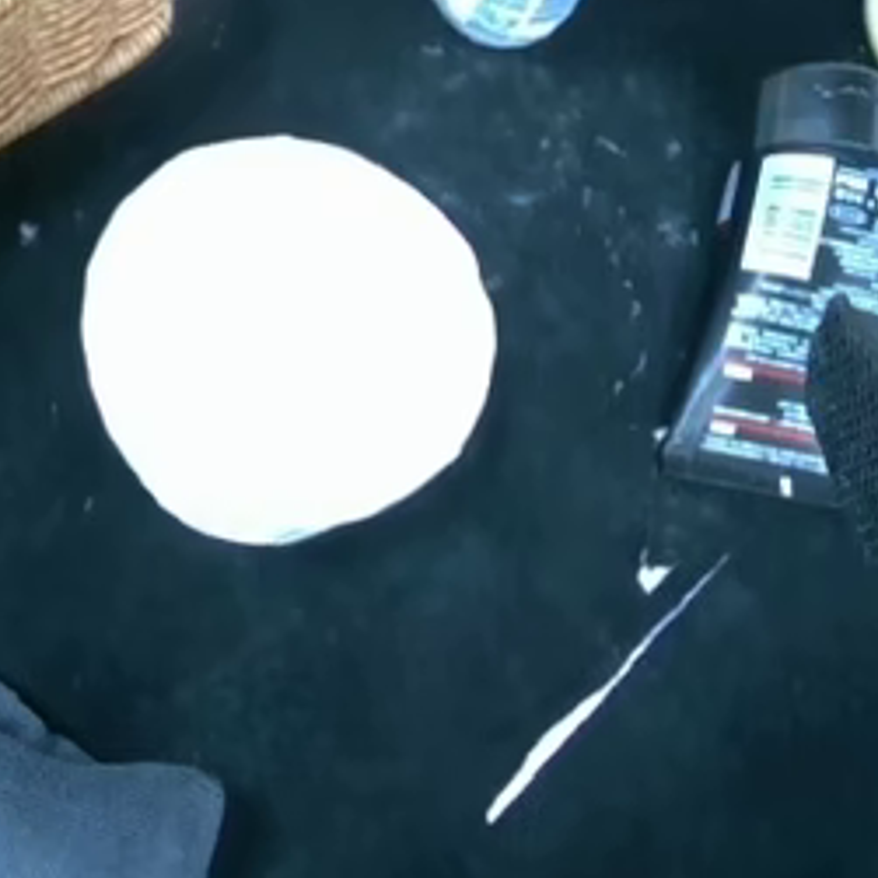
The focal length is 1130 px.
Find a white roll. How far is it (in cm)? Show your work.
Location: (288, 309)
Opposite edges: (94, 395), (476, 268)
Size in the image = √((476 - 94)² + (395 - 268)²) = 403 px
Physical size ≈ 10.4 cm
Distance from the camera = focal length × physical size / size in the image = 1130 × 10.4 / 403 = 29.2 cm
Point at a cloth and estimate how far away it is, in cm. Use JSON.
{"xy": [36, 872], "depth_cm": 22.4}
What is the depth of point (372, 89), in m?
0.355
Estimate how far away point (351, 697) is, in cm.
29.2
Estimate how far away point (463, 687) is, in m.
0.298
